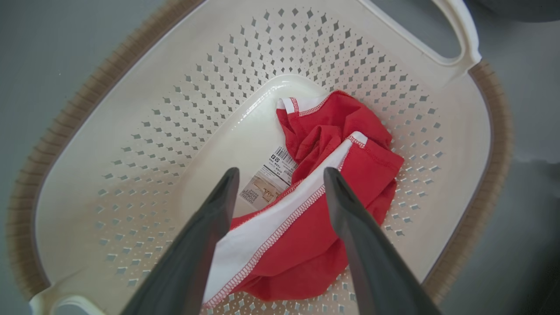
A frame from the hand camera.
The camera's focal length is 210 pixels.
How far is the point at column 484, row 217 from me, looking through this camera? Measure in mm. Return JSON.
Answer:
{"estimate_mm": 113}
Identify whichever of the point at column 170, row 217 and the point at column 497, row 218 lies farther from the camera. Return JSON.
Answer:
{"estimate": "point at column 497, row 218"}
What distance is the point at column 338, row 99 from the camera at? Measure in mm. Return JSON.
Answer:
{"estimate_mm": 240}
